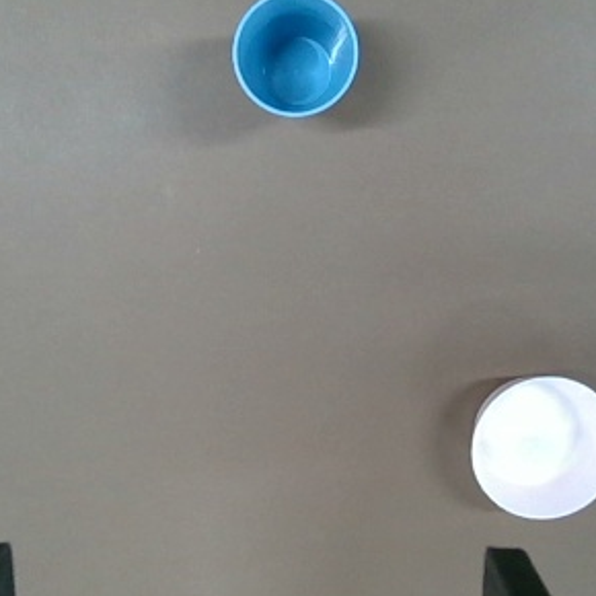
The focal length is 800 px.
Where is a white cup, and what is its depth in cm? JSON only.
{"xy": [545, 447], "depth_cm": 66.8}
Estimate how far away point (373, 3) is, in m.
0.62
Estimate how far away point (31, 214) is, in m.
0.65
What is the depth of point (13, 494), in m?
0.68
